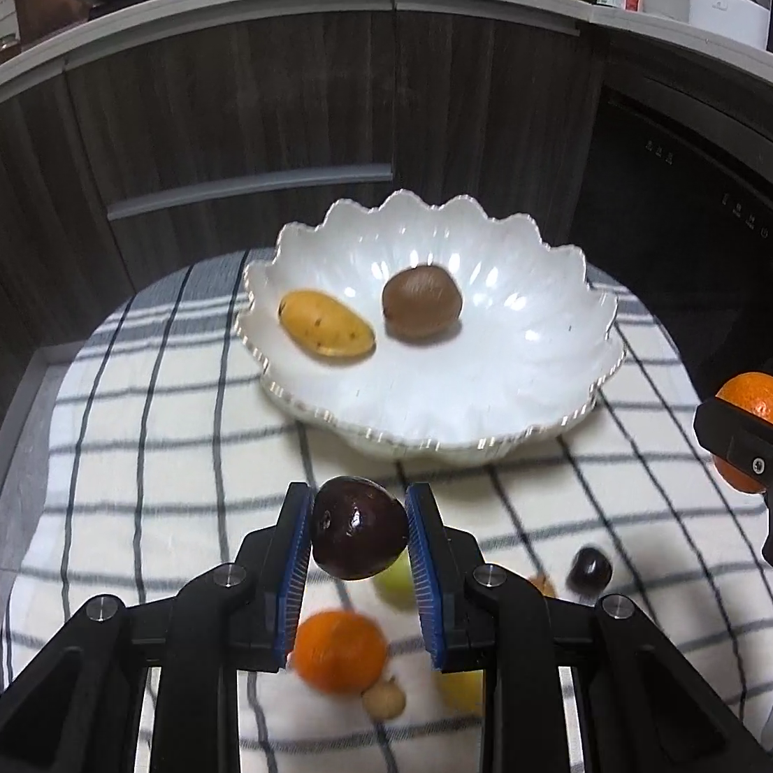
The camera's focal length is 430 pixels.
(1) What's your best estimate of how long the yellow mango at pixel (x=322, y=326) is? Round it.
Solution: Around 3in
(2) Does the width of the yellow mango at pixel (x=322, y=326) exceed 2.9in? Write 1 for yes and 0 for no.
Solution: 0
(3) Say the depth of the yellow mango at pixel (x=322, y=326). Round it.
Solution: Around 12in
(4) Can you tell how far the white scalloped bowl is from the camera? Round it.
Solution: Around 13in
